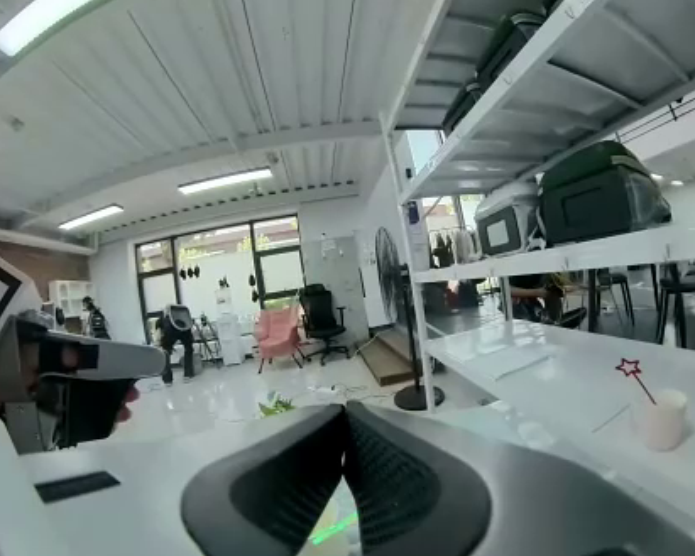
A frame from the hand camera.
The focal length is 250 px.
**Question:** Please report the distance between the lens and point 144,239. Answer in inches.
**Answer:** 164.4 in

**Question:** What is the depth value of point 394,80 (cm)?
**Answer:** 198.2 cm

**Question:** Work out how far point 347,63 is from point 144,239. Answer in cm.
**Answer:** 470.2 cm

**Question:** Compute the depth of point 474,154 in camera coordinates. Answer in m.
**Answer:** 0.856 m

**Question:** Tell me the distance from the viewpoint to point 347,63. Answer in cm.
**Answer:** 180.7 cm

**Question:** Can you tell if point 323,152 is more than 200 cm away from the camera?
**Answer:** Yes

